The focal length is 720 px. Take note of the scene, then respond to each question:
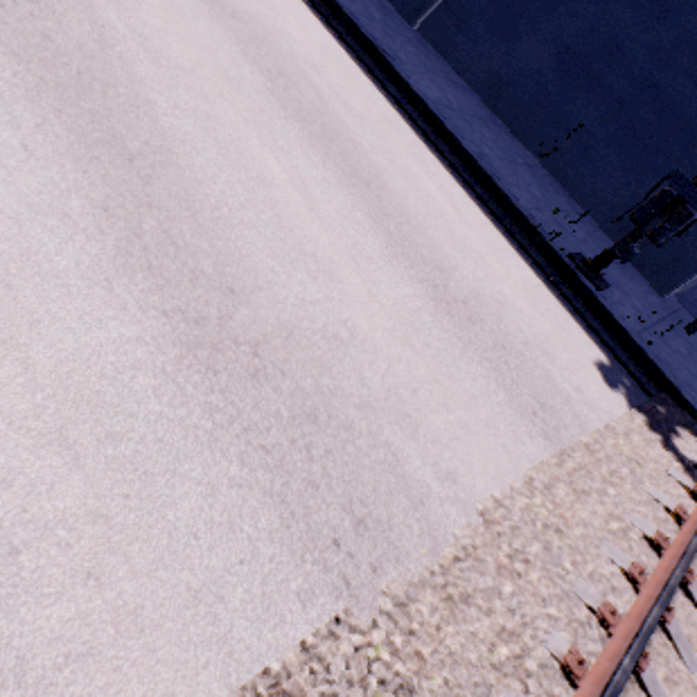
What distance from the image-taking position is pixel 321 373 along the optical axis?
5.32 m

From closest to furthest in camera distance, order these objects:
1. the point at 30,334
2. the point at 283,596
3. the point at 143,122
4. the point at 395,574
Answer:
the point at 30,334, the point at 283,596, the point at 395,574, the point at 143,122

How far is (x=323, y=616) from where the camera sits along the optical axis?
3.98 m

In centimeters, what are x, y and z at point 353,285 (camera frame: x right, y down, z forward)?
(1, -60, 654)

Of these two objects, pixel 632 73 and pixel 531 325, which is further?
pixel 632 73

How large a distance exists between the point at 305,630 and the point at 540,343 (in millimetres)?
5925

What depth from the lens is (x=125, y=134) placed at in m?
5.37

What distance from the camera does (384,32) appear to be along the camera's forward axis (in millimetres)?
13706

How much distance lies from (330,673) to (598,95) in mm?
13961

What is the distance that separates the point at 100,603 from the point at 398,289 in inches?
182

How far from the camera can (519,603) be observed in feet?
17.1

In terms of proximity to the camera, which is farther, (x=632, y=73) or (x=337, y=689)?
(x=632, y=73)

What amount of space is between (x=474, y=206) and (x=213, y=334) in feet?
23.6

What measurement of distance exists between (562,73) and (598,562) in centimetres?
1184

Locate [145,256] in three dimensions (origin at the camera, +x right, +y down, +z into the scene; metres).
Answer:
(-1.37, -0.63, 4.66)

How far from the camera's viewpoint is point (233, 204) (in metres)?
5.91

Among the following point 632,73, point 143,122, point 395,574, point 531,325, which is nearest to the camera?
point 395,574

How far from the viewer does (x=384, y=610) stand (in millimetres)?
4325

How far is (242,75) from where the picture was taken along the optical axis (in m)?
7.87

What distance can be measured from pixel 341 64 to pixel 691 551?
8046 mm

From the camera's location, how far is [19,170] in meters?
4.24

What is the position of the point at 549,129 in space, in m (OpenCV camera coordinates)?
(4.19, -4.72, 15.43)

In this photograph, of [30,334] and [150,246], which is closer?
[30,334]
